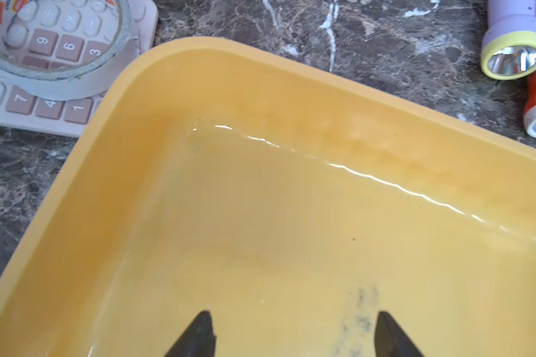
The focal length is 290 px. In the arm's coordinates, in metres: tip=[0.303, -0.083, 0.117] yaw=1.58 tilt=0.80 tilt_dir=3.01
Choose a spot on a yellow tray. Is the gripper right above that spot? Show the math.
Yellow tray: pixel (258, 192)
Spot straight below the gripper: (271, 295)
Offset right in the image: about -0.011 m
Offset up in the image: about 0.065 m
Image right, in the arm's axes = (cos(yaw), sin(yaw)) = (cos(1.58), sin(1.58)) = (-0.009, 1.000)
Image up, in the arm's axes = (-sin(yaw), cos(yaw)) = (-1.000, -0.009)
Move = offset right * image right + offset up * image up = -0.011 * (-0.009, 1.000) + 0.065 * (-1.000, -0.009) = (-0.065, -0.012) m
Goal = tip + move = (0.303, -0.083) + (-0.065, -0.012) = (0.238, -0.095) m
Length of the move = sqrt((-0.065)^2 + (-0.012)^2) = 0.066 m
Lined up (within 0.02 m)? 0.066 >= 0.02, so no
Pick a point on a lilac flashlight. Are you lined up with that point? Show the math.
Lilac flashlight: pixel (514, 44)
Spot straight below the gripper: (271, 295)
Offset right in the image: about 0.196 m
Offset up in the image: about 0.180 m
Image right, in the arm's axes = (cos(yaw), sin(yaw)) = (cos(1.58), sin(1.58)) = (-0.009, 1.000)
Image up, in the arm's axes = (-sin(yaw), cos(yaw)) = (-1.000, -0.009)
Move = offset right * image right + offset up * image up = 0.196 * (-0.009, 1.000) + 0.180 * (-1.000, -0.009) = (-0.182, 0.194) m
Goal = tip + move = (0.303, -0.083) + (-0.182, 0.194) = (0.121, 0.111) m
Length of the move = sqrt((-0.182)^2 + 0.194^2) = 0.266 m
Lined up (within 0.02 m)? 0.266 >= 0.02, so no
